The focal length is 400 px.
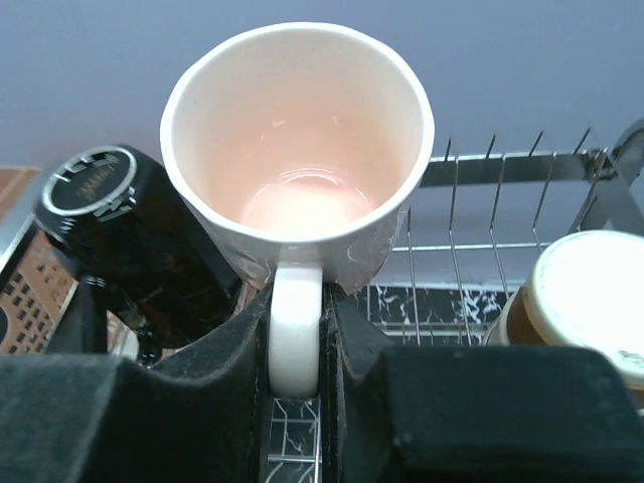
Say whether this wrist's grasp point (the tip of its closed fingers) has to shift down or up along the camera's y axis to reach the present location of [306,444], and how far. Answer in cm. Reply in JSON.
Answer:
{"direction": "down", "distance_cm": 24.7}

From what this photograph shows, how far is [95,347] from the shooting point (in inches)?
7.75

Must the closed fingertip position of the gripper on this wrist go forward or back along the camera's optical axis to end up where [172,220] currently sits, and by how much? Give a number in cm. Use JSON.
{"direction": "forward", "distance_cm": 5.5}

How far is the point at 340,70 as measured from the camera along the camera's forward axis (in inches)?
5.64

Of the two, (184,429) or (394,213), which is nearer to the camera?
(184,429)

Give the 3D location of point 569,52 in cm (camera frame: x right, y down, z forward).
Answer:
(22.3, -17.4, 35.4)

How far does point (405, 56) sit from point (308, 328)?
0.35 metres

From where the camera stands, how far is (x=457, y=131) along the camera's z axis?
0.44 meters

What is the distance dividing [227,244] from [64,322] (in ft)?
0.60

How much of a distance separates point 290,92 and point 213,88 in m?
0.03

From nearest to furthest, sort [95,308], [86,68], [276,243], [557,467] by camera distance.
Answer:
[557,467]
[276,243]
[95,308]
[86,68]

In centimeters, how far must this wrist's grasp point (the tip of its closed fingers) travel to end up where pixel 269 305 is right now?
3.6

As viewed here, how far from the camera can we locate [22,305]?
59.0 centimetres

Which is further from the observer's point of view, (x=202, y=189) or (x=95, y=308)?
(x=95, y=308)

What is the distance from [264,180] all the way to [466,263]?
502mm

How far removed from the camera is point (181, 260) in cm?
21.7

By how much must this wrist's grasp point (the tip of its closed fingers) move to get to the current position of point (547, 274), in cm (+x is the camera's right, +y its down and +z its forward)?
(10.1, -0.5, 1.2)

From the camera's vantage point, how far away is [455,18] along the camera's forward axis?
1.140ft

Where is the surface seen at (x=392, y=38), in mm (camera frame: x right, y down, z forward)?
(66, -194, 369)

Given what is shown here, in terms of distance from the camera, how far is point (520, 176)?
28.9cm

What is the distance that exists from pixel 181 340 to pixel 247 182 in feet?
0.42

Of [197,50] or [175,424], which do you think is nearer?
[175,424]

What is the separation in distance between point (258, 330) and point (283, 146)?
0.328 ft

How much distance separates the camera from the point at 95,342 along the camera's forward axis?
0.20 metres

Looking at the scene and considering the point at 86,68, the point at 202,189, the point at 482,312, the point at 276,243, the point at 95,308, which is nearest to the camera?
the point at 276,243

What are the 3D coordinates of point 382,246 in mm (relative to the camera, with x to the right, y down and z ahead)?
(19, 0, 128)

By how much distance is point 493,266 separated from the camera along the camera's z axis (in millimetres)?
610
